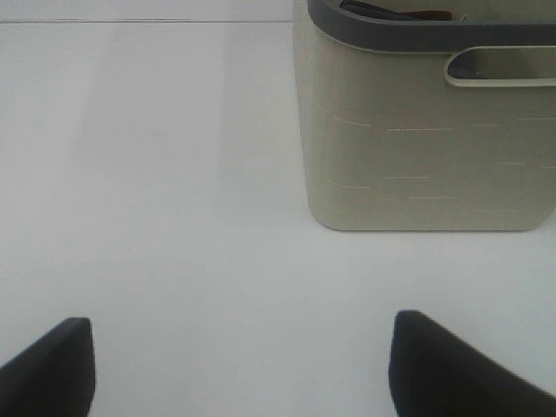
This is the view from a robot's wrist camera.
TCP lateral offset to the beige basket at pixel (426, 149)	right by 14 cm
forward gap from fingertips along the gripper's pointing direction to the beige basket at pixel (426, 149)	25 cm
